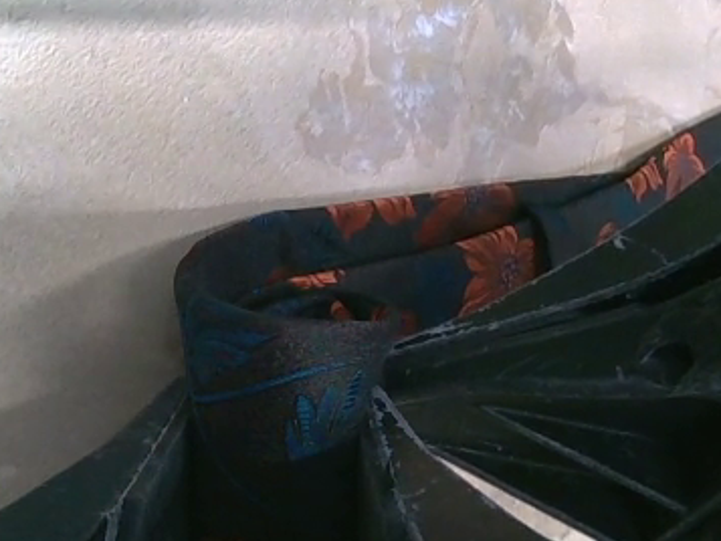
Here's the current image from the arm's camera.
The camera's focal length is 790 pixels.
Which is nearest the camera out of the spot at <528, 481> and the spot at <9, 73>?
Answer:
spot at <9, 73>
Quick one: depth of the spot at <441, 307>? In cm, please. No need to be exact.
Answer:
21
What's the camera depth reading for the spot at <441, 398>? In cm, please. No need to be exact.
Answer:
17
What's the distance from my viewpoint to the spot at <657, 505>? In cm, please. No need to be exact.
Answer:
17
